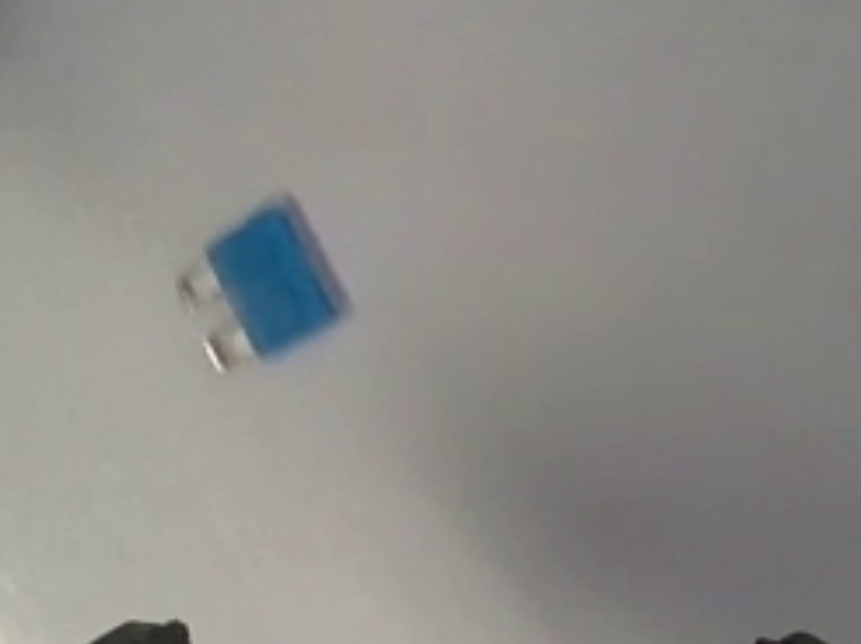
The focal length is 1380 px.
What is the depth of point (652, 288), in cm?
19.0
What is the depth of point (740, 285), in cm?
18.8
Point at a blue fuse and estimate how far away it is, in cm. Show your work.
Position in the image: (260, 288)
Edge pixels: (201, 314), (323, 253)
Size in pixels = √((323 - 201)² + (314 - 253)²) = 136 px
Real size ≈ 2.0 cm
Distance from the camera = focal length × real size / size in pixels = 1380 × 2.0 / 136 = 20.3 cm
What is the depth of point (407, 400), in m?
0.20
